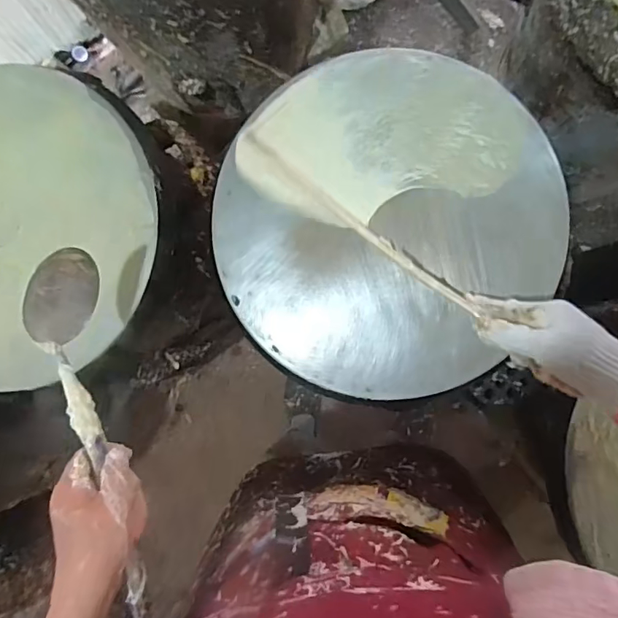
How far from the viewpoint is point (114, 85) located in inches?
55.61

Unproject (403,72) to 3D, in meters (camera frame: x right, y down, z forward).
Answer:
(0.109, -0.272, 0.558)

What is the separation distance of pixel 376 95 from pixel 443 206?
0.487 ft

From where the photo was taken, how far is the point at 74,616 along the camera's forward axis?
0.364 m

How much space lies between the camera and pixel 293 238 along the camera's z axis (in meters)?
0.554

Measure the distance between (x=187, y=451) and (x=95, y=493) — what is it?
1.065 meters

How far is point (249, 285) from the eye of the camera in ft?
1.861

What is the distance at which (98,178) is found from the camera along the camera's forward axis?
577mm

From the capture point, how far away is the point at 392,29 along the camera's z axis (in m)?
1.396

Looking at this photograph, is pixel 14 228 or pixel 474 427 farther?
pixel 474 427

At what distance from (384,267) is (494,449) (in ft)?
3.221

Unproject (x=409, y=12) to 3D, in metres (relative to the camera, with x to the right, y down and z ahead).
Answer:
(0.289, -0.847, 1.386)

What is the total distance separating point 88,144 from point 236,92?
1.337 feet

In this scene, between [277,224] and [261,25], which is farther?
[261,25]

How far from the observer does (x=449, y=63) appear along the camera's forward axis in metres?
0.556

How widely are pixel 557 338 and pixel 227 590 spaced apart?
0.380m

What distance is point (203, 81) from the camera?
2.771ft

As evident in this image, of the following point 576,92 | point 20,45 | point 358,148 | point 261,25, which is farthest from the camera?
point 20,45

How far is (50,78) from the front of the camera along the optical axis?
1.931ft

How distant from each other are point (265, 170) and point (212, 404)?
3.247 ft

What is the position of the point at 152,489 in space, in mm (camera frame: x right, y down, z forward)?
(-450, 522, 1437)

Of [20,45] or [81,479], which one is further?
[20,45]

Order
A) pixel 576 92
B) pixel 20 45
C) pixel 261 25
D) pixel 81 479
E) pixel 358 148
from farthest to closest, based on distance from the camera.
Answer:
pixel 20 45 → pixel 261 25 → pixel 576 92 → pixel 358 148 → pixel 81 479
